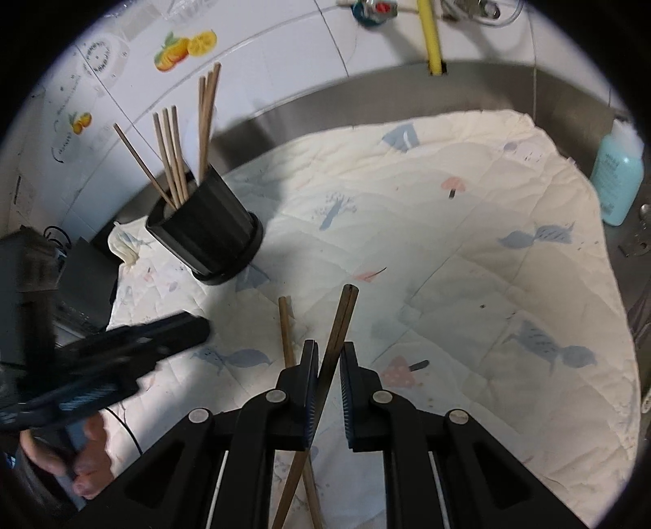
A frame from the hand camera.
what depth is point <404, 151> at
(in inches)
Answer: 11.0
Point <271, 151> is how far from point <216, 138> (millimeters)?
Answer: 89
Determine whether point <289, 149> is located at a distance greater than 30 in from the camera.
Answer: no
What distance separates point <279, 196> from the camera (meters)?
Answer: 0.333
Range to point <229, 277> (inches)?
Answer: 11.0
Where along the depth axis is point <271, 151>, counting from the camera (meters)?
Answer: 0.319
